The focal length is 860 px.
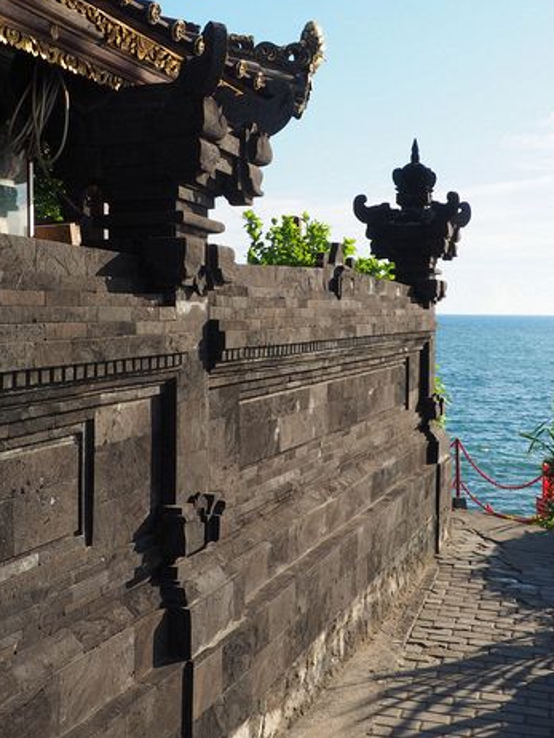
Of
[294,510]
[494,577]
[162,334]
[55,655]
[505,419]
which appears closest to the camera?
[55,655]

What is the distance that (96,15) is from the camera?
20.0 feet

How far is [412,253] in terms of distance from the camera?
14.0 meters

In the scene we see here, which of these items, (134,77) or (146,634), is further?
(134,77)

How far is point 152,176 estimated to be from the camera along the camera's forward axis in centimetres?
603

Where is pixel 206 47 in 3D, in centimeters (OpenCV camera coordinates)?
(-46, -211, 551)

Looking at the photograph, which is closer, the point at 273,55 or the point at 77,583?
the point at 77,583

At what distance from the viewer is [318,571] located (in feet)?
27.8

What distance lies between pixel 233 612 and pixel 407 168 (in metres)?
9.09

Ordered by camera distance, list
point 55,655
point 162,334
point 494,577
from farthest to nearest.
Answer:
point 494,577 → point 162,334 → point 55,655

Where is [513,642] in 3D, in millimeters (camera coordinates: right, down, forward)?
(2763, 3192, 10433)

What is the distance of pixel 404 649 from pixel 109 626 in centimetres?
553

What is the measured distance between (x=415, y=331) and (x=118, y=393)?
8.24 m

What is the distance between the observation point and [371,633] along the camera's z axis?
10407 millimetres

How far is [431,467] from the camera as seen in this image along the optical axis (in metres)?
13.7

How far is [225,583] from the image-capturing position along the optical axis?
662 centimetres

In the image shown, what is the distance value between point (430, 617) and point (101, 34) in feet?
26.9

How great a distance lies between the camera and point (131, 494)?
19.3ft

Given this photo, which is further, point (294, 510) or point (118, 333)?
point (294, 510)

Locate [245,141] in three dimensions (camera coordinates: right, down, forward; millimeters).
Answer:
(-241, -1722, 6403)

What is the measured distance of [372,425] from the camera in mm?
11494

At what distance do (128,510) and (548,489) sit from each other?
539 inches

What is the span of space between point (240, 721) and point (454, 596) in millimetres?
5906
